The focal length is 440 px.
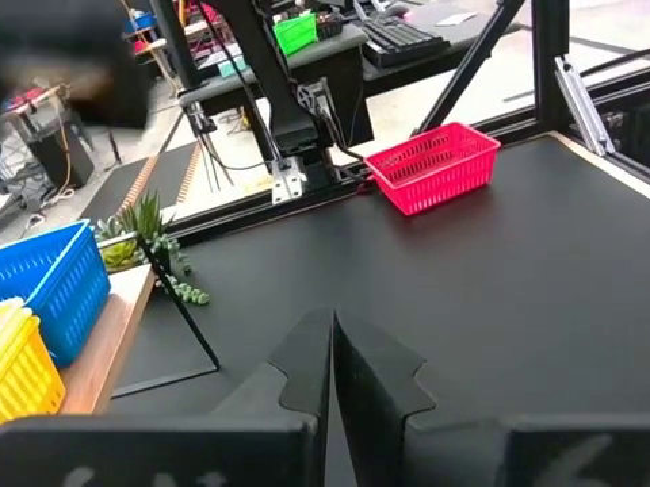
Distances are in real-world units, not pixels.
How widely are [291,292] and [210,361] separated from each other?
0.13 m

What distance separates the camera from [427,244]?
54.9cm

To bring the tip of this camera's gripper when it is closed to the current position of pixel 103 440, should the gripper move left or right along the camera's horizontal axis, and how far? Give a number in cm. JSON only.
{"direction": "left", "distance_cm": 1.9}

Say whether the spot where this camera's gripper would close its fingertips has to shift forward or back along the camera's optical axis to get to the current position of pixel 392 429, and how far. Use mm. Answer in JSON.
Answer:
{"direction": "back", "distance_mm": 48}

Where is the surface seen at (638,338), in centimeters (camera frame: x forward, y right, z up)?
(37.4, 25.4, -7.8)

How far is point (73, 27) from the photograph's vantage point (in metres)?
0.14

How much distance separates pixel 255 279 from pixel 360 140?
63.9 cm

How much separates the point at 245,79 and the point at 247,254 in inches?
21.70

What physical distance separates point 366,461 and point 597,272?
0.45 meters

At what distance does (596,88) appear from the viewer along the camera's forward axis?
2.321 ft

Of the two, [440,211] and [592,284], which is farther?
[440,211]

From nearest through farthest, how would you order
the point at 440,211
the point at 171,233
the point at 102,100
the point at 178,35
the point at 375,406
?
the point at 375,406 < the point at 102,100 < the point at 440,211 < the point at 171,233 < the point at 178,35

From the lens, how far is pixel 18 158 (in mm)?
4180

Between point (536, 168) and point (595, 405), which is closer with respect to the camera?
point (595, 405)

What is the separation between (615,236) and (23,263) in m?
0.57

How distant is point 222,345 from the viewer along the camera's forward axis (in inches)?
19.59

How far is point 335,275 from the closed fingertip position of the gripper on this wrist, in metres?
0.44

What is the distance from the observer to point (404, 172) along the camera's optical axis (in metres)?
0.68

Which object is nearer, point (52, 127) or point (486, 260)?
point (486, 260)

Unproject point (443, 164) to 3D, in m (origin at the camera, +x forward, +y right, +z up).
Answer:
(0.687, 0.179, 0.121)

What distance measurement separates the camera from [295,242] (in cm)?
63.4

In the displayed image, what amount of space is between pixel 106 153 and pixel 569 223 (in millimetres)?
4781

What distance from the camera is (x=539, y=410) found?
0.35 meters

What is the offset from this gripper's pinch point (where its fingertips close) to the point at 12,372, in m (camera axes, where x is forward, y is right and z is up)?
(0.106, -0.166, -0.048)

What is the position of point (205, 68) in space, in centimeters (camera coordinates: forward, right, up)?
(108.6, -30.4, 44.2)

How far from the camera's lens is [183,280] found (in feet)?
2.09

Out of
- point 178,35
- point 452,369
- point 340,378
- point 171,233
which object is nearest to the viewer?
point 340,378
